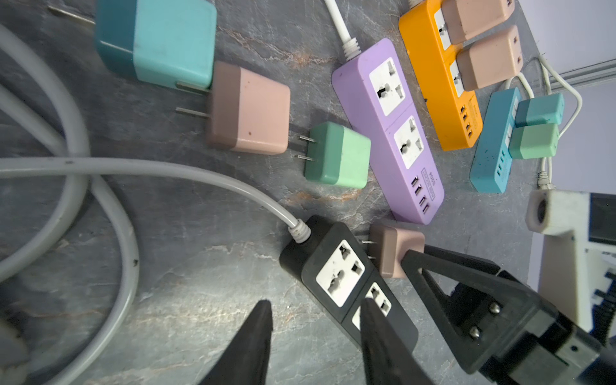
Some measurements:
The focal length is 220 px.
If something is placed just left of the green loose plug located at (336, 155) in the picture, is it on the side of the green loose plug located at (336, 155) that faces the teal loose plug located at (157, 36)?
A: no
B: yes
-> B: yes
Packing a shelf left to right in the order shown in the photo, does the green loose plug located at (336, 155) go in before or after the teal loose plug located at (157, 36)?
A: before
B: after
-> B: after
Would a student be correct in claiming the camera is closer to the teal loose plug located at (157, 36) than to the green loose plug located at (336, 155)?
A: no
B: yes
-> B: yes
